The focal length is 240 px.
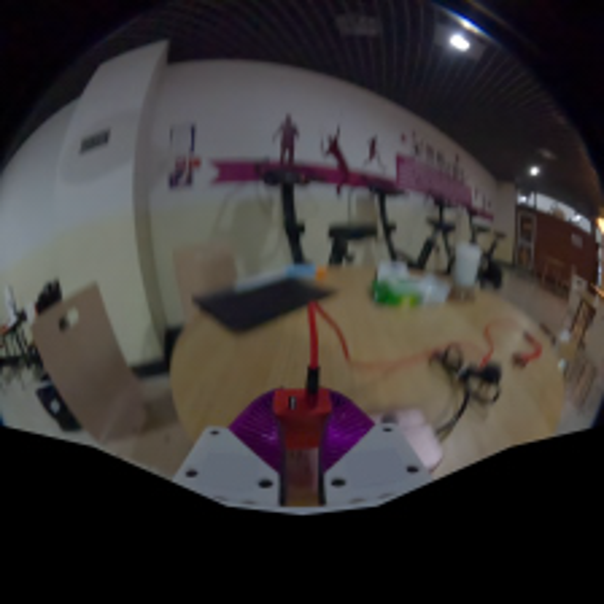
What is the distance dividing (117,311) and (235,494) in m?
1.609

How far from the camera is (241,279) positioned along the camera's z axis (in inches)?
80.99

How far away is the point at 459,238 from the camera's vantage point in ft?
11.835

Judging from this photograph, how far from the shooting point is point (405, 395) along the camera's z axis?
27.2 cm

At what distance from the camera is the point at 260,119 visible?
161.1 centimetres

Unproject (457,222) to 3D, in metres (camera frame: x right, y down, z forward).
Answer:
(2.816, -1.432, 3.430)

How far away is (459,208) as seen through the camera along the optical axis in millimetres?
3400

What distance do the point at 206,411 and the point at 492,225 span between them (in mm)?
7034

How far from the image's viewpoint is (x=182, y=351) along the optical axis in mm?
370

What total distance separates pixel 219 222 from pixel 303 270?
1.344 metres

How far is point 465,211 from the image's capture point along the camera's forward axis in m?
3.522

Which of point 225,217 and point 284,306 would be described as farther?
point 225,217

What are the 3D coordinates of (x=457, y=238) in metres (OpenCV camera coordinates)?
(2.852, -1.152, 3.548)

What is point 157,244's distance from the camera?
5.276 ft

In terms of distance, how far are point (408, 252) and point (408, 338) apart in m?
2.947

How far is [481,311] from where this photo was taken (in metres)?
0.499

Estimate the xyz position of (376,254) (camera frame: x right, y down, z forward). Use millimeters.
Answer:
(886, -556, 2700)

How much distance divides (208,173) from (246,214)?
49.5 cm

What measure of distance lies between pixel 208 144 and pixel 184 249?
1071 millimetres

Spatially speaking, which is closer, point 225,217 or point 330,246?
point 225,217

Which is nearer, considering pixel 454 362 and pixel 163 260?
pixel 454 362

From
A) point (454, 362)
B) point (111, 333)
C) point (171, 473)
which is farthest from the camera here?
point (111, 333)

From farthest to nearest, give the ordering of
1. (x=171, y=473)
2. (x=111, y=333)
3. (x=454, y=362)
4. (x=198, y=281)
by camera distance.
(x=198, y=281), (x=111, y=333), (x=171, y=473), (x=454, y=362)
